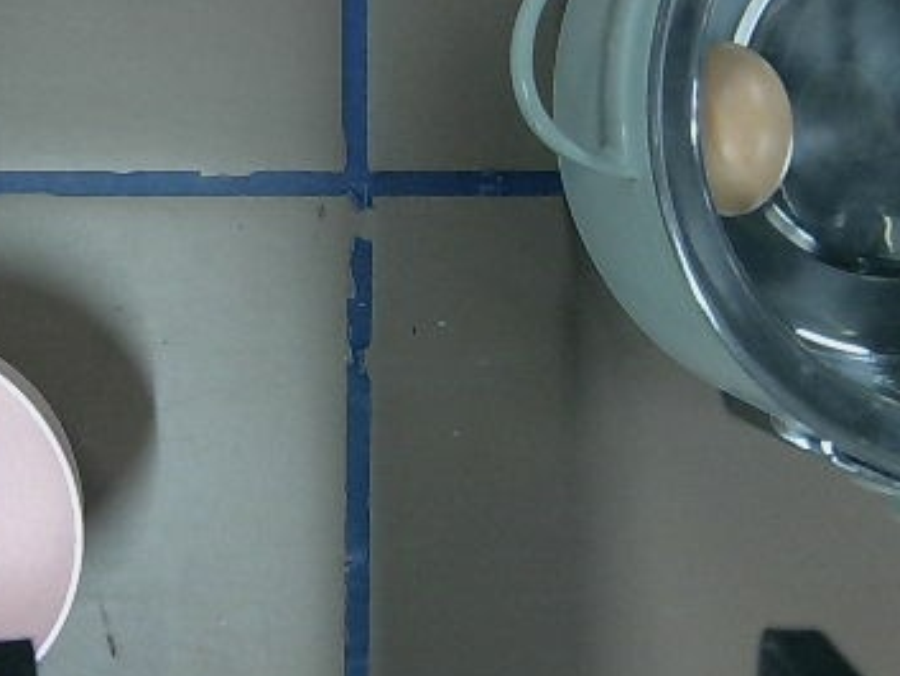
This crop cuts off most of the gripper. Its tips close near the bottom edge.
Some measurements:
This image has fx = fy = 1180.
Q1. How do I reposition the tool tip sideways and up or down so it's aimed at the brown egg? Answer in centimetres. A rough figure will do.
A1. 13 cm right and 7 cm up.

